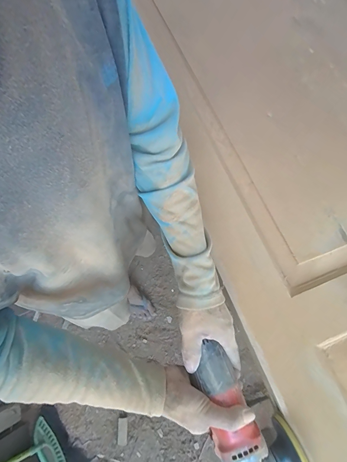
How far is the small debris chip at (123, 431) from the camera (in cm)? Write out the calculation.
Edge pixels: (123, 417), (122, 446)
Real size ≈ 11.6 cm
Size in the image = √((123 − 122)² + (446 − 417)²) = 29 px
Focal length ≈ 280 px
Depth = focal length × real size / size in the image = 280 × 11.6 / 29 = 112.0 cm
